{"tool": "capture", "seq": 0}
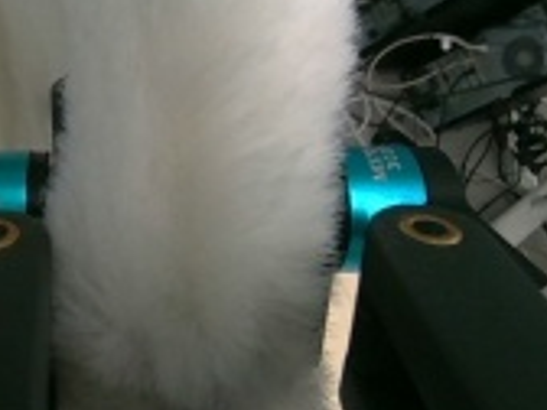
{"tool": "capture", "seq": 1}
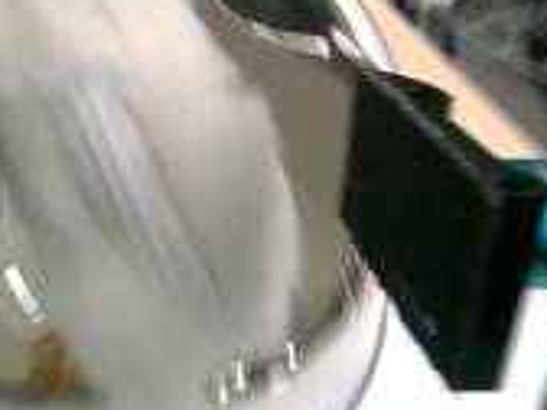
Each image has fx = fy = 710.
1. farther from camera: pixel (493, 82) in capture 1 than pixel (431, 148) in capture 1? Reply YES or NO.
YES
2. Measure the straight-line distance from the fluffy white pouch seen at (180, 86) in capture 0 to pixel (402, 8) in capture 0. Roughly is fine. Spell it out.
fifty-seven inches
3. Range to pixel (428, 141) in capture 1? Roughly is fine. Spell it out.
four inches
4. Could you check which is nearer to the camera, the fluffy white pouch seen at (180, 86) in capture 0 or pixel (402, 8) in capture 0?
the fluffy white pouch seen at (180, 86) in capture 0
